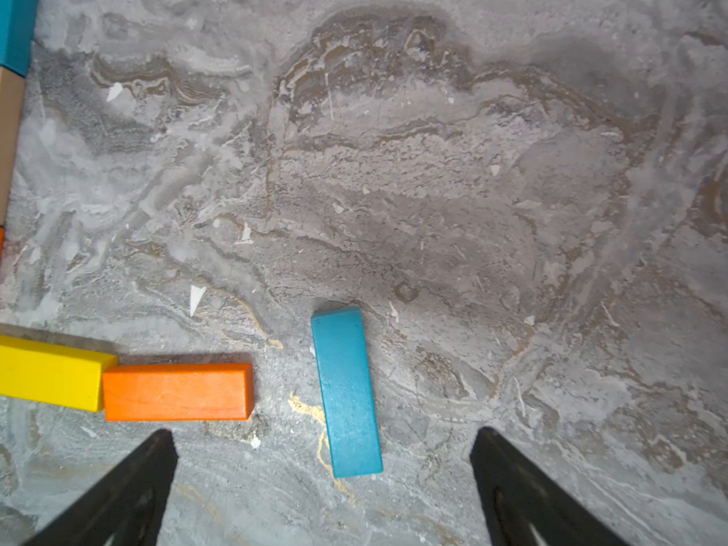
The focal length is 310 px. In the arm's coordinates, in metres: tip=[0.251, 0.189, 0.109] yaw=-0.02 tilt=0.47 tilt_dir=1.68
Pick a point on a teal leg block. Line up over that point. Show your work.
Teal leg block: pixel (349, 392)
Where the gripper would land: (338, 364)
Gap right in the image ≈ 0.006 m
Gap up in the image ≈ -0.015 m
Image right, in the arm's axes = (cos(yaw), sin(yaw)) = (cos(-0.02), sin(-0.02)) = (1.000, -0.020)
Image up, in the arm's axes = (-sin(yaw), cos(yaw)) = (0.020, 1.000)
Move = gap right × image right + gap up × image up = 0.006 × (1.000, -0.020) + (-0.015) × (0.020, 1.000) = (0.006, -0.015) m
Target = tip + move = (0.251, 0.189) + (0.006, -0.015) = (0.257, 0.174) m
Length of the move = √(0.006² + (-0.015)²) = 0.016 m
Lined up to begin with (within 0.02 m)? 0.016 < 0.02, so yes
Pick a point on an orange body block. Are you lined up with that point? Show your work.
Orange body block: pixel (177, 392)
Where the gripper would land: (338, 364)
Gap right in the image ≈ -0.097 m
Gap up in the image ≈ -0.019 m
Image right, in the arm's axes = (cos(yaw), sin(yaw)) = (cos(-0.02), sin(-0.02)) = (1.000, -0.020)
Image up, in the arm's axes = (-sin(yaw), cos(yaw)) = (0.020, 1.000)
Move = gap right × image right + gap up × image up = -0.097 × (1.000, -0.020) + (-0.019) × (0.020, 1.000) = (-0.097, -0.017) m
Target = tip + move = (0.251, 0.189) + (-0.097, -0.017) = (0.154, 0.172) m
Length of the move = √((-0.097)² + (-0.017)²) = 0.098 m
Lined up (within 0.02 m)? 0.098 ≥ 0.02, so no
